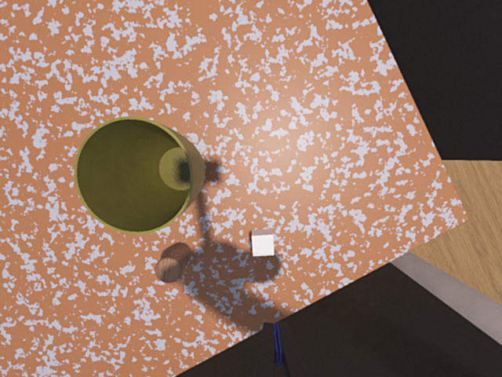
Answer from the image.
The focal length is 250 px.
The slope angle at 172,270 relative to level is 0°.
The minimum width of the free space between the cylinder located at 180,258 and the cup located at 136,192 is 0.062 metres.
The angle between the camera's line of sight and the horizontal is 83°.
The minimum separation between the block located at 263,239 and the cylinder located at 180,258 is 0.089 metres.
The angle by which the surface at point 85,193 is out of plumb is 1°.
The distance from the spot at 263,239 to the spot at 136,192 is 0.168 metres.
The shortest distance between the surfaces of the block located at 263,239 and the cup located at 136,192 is 0.092 metres.
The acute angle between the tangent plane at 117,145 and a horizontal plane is 86°.
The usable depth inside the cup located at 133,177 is 0.142 metres.
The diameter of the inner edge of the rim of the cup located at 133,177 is 0.093 metres.
